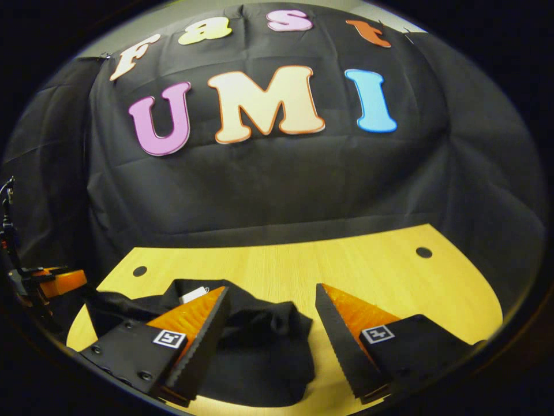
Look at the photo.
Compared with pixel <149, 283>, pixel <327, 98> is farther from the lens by 133 mm.
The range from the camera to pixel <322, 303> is 122 mm.
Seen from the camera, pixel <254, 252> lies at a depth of 498 mm.
